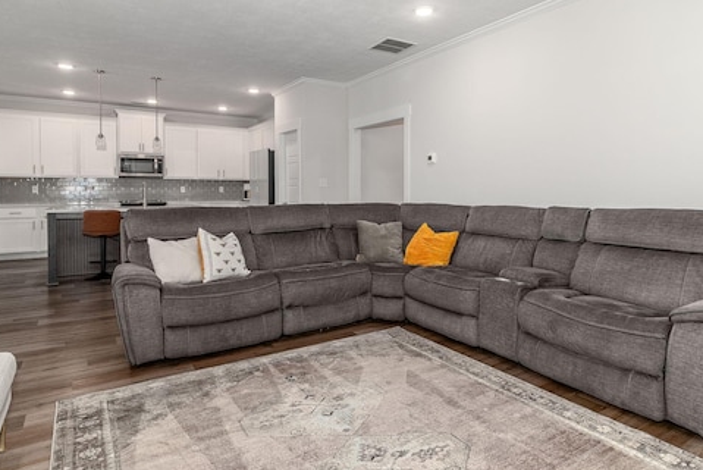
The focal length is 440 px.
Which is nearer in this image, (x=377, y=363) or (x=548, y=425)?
(x=548, y=425)

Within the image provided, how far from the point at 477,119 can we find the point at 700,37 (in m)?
1.94

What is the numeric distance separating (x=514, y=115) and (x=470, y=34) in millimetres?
1025

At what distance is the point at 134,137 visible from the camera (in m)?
7.91

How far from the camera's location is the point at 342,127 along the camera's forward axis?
641 cm

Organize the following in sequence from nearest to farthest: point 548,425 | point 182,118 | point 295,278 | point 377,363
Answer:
1. point 548,425
2. point 377,363
3. point 295,278
4. point 182,118

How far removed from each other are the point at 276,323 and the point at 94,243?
3766 millimetres

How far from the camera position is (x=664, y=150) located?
2932 mm

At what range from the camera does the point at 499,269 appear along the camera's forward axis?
139 inches

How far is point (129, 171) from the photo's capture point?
26.0 feet

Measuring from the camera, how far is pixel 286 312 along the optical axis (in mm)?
3400

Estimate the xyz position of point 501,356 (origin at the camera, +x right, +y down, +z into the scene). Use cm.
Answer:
(101, 81, 296)

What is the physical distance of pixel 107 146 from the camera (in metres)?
7.86

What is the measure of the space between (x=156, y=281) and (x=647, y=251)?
3.11 meters

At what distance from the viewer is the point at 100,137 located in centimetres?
642

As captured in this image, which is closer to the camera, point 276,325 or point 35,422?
point 35,422

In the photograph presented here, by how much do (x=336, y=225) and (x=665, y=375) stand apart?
2938 mm

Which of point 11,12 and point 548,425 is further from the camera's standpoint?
point 11,12

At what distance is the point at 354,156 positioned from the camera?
6.41 metres

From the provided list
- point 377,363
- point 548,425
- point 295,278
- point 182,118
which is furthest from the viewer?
point 182,118

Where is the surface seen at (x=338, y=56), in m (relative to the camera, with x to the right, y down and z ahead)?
(-0.15, -2.12, 5.08)

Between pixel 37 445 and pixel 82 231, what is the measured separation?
13.6 ft

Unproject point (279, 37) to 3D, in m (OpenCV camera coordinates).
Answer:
(-0.73, -2.03, 4.40)
